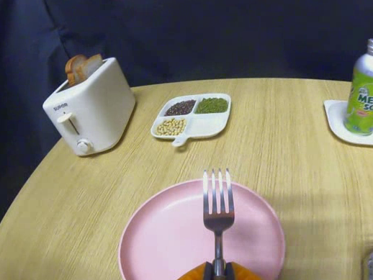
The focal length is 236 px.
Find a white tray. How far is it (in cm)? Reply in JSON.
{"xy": [193, 115], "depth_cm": 45.4}
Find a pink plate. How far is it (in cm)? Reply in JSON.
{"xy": [164, 239], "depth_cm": 27.8}
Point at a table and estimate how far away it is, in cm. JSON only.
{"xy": [301, 167], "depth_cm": 33.9}
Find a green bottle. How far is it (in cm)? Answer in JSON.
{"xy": [368, 89], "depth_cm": 28.1}
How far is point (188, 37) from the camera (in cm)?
59.6
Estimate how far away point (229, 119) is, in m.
0.459
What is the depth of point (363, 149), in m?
0.340
